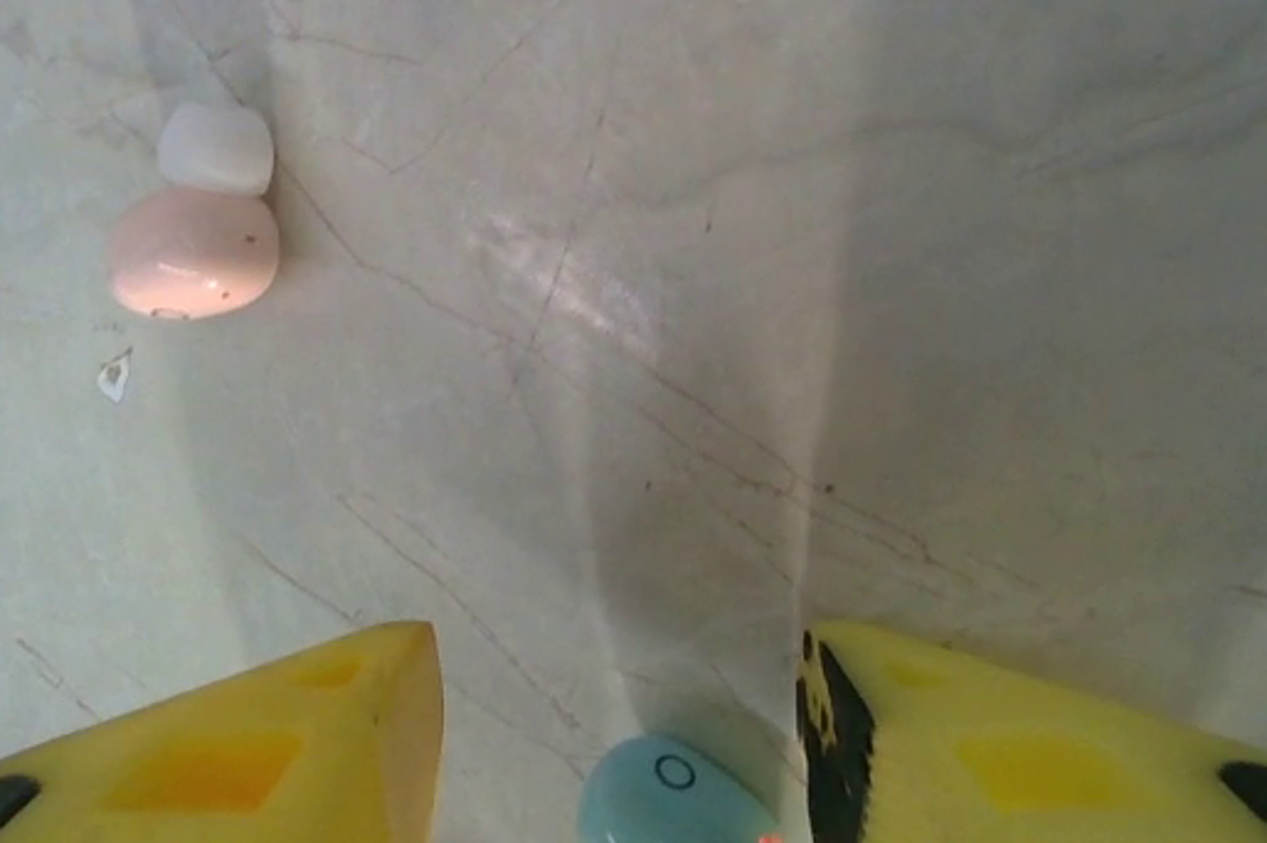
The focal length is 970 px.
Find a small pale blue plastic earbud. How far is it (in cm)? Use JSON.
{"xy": [669, 824], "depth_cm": 9.5}
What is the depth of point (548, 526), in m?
0.105
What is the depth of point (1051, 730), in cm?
6.9
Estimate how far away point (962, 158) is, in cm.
7.5
